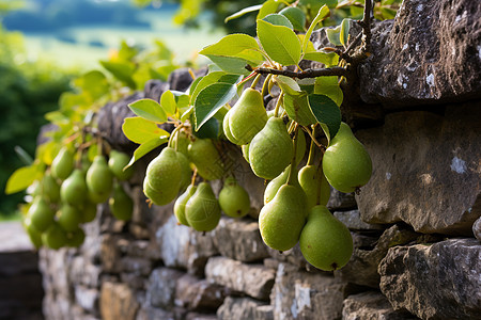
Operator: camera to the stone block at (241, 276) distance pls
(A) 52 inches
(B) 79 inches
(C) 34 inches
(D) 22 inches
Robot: A
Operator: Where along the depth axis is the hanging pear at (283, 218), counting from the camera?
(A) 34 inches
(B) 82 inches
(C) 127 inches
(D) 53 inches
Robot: A
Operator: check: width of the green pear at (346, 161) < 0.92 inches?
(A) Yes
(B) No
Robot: B
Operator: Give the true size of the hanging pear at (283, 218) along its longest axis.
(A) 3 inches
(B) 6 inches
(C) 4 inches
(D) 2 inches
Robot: A
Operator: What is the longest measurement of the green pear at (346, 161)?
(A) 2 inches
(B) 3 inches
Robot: B
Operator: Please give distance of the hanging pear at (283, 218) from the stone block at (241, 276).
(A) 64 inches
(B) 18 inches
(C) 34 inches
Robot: B
